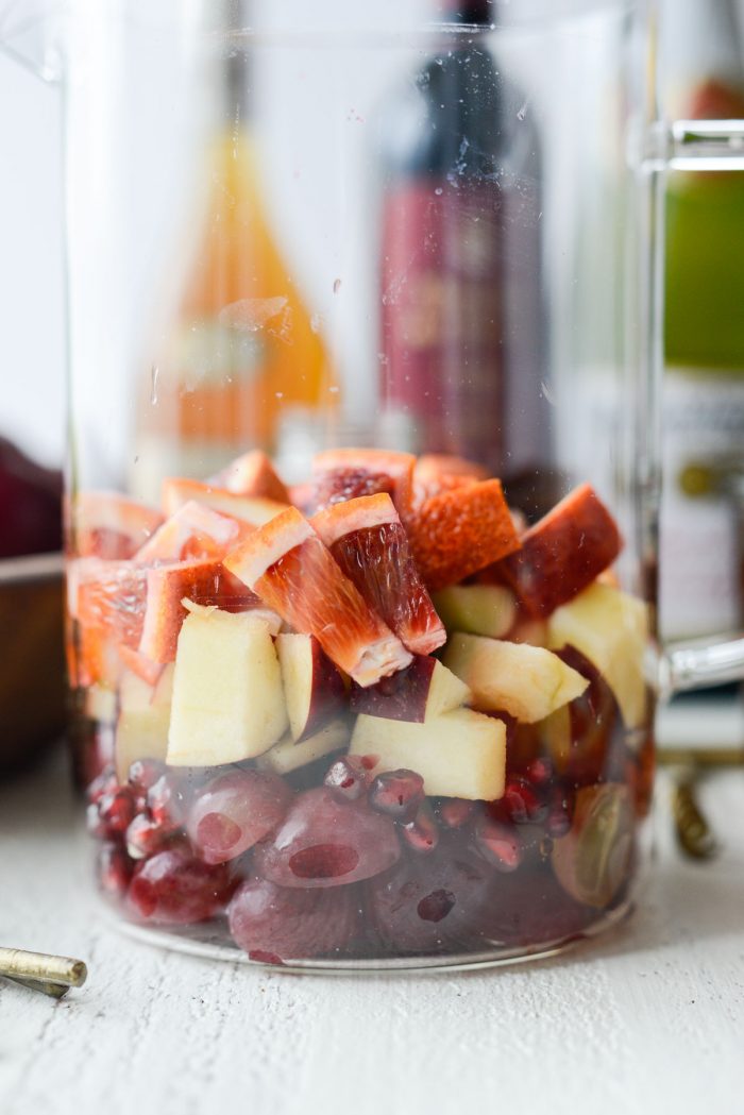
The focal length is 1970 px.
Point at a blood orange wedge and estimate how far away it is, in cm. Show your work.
Location: (317, 596)
Edge pixels: (254, 534), (392, 673)
Size in pixels = √((392 − 254)² + (673 − 534)²) = 196 px
Actual size ≈ 3.4 cm
Distance = focal length × actual size / size in pixels = 1970 × 3.4 / 196 = 34.2 cm
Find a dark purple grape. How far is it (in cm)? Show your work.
Location: (327, 843)
Edge pixels: (254, 855), (395, 832)
Size in pixels = √((395 − 254)² + (855 − 832)²) = 143 px
Actual size ≈ 2.4 cm
Distance = focal length × actual size / size in pixels = 1970 × 2.4 / 143 = 33.1 cm
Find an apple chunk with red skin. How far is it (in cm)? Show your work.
Location: (440, 752)
Edge pixels: (353, 736), (505, 764)
Size in pixels = √((505 − 353)² + (764 − 736)²) = 155 px
Actual size ≈ 2.7 cm
Distance = focal length × actual size / size in pixels = 1970 × 2.7 / 155 = 34.3 cm
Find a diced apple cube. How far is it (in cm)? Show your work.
Location: (224, 690)
Edge pixels: (218, 765), (232, 612)
Size in pixels = √((232 − 218)² + (765 − 612)²) = 154 px
Actual size ≈ 2.6 cm
Distance = focal length × actual size / size in pixels = 1970 × 2.6 / 154 = 33.3 cm
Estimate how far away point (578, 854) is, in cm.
36.1
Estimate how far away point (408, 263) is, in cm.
36.4
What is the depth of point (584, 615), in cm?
36.5
